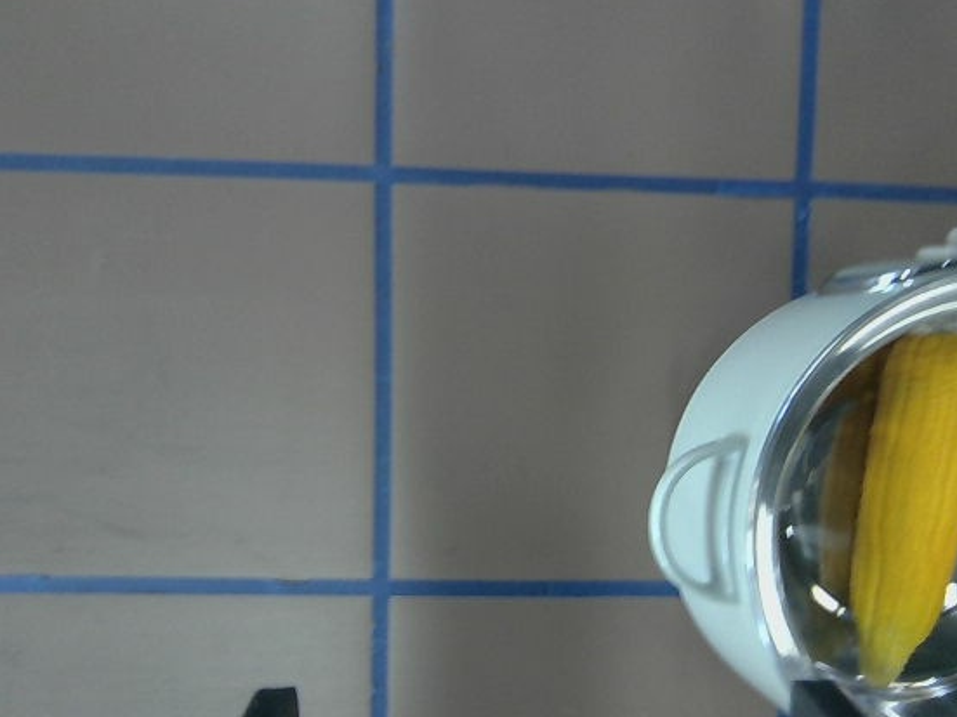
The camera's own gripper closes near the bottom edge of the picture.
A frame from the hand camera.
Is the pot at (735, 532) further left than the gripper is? no
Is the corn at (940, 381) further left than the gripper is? no
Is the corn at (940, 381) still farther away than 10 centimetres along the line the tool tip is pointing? yes
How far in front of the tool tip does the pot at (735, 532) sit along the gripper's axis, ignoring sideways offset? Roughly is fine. 0.18 metres
